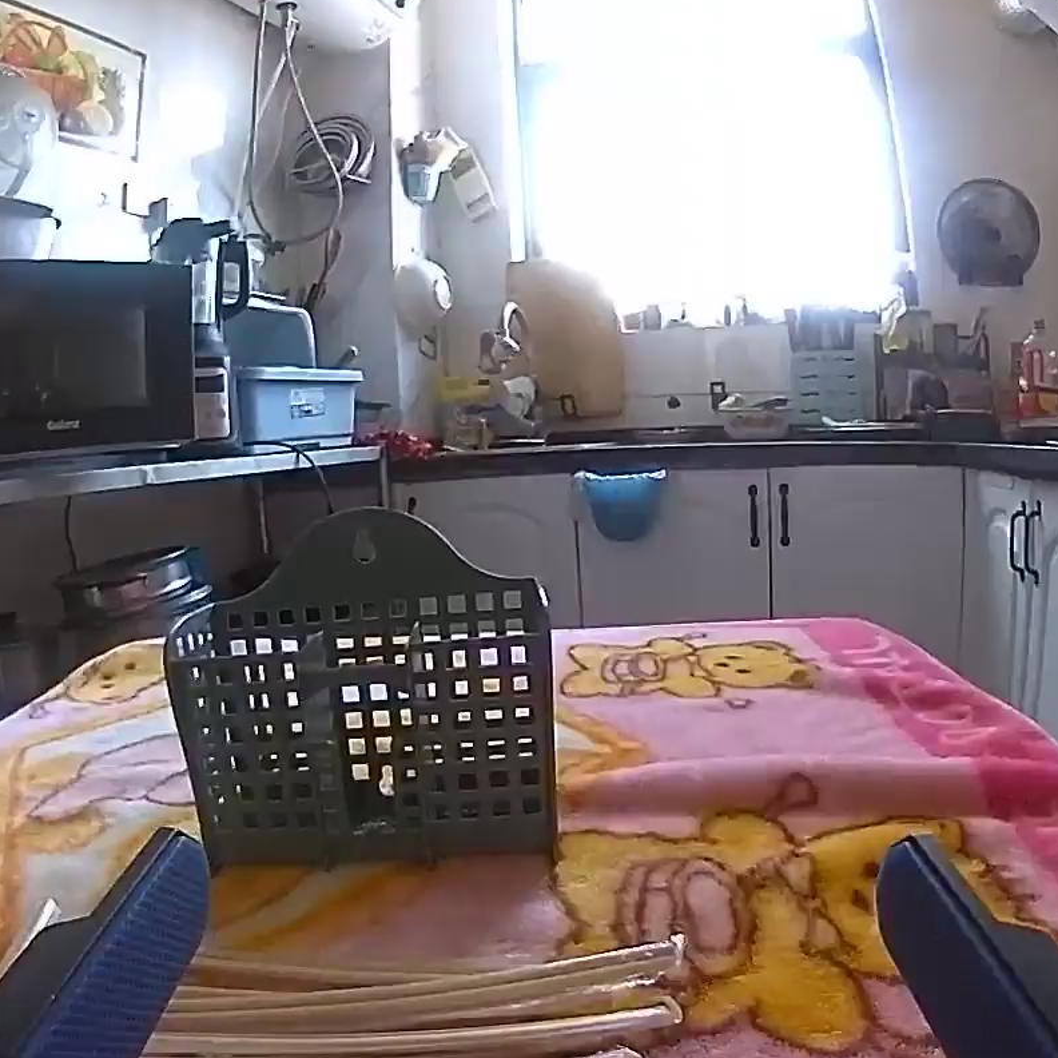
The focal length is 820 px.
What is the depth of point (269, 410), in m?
1.490
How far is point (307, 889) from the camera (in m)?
0.345
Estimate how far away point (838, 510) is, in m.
1.570
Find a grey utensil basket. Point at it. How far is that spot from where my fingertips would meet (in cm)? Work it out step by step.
Where the fingertips would meet: pixel (551, 841), depth ≈ 12.9 cm
Grey utensil basket: pixel (364, 708), depth ≈ 36.1 cm
Ahead = object depth − fingertip depth = 36.1 − 12.9 = 23.2 cm
Right of the fingertips ≈ -8.2 cm
Down from the fingertips ≈ 0.5 cm
Total distance = √(ahead² + right² + down²) = √(23.2² + (-8.2)² + 0.5²) = 24.6 cm
